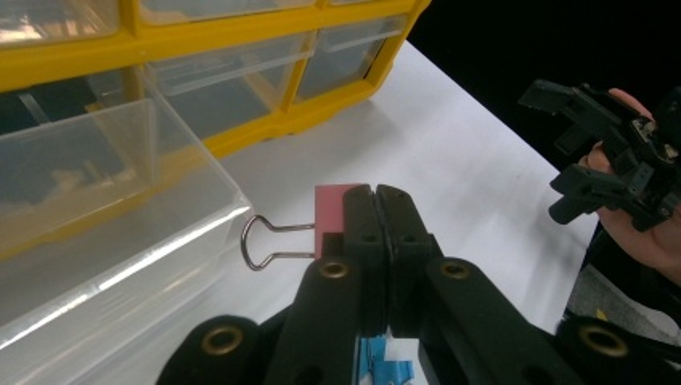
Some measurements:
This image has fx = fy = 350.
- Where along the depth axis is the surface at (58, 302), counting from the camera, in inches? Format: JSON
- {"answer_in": 4.0}
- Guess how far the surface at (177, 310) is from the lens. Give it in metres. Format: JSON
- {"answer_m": 0.207}
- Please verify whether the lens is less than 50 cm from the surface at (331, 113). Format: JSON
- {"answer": true}
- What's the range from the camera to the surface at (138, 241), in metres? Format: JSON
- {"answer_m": 0.219}
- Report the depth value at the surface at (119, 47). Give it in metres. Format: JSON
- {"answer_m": 0.148}
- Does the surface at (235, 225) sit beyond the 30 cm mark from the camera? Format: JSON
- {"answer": false}
